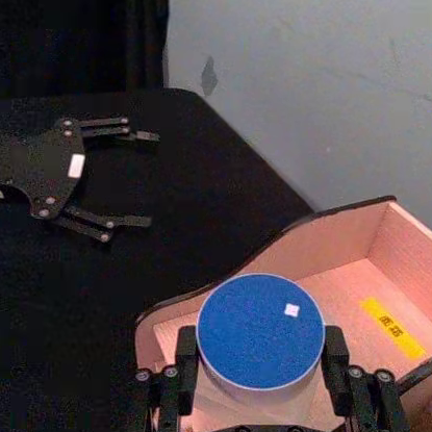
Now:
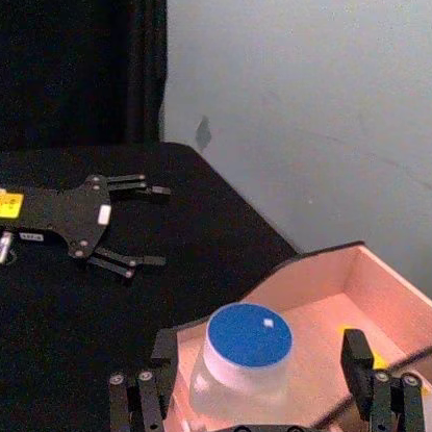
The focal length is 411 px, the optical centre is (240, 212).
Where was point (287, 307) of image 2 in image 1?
[299, 276]
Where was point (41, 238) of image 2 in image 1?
[0, 195]
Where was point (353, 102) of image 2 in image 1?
[384, 25]
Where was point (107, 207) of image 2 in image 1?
[80, 157]
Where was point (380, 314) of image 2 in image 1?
[413, 286]
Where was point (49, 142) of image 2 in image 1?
[42, 88]
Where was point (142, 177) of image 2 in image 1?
[124, 121]
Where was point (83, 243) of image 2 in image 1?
[50, 200]
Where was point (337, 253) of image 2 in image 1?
[362, 211]
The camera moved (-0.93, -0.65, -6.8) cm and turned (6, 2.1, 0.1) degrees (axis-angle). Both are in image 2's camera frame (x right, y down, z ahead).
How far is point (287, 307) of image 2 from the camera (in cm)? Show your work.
Same point in image 1: (299, 276)
Lens distortion: small
Corrected for the turn = (299, 276) rotated by (-6, -2.1, -0.1) degrees = (285, 320)
Shift in y = 320 - 307 = 13 px
Pixels from centre = 320 - 212 = 108 px
Depth = (focal length × move down - pixels from centre × move ahead) / shift = (411 × (-0.65) - 108 × (-6.8)) / 13 = (-267.15 - (-734.4)) / 13 = 467.25 / 13 = 35.9 cm
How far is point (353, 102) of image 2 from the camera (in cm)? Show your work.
Same point in image 1: (384, 25)
Lens distortion: small
Corrected for the turn = (384, 25) rotated by (-6, -2.1, -0.1) degrees = (362, 76)
Shift in y = 76 - 102 = -26 px
Pixels from centre = 76 - 212 = -136 px
Depth = (focal length × move down - pixels from centre × move ahead) / shift = (411 × (-0.65) - (-136) × (-6.8)) / (-26) = (-267.15 - 924.8) / (-26) = -1191.95 / (-26) = 45.8 cm
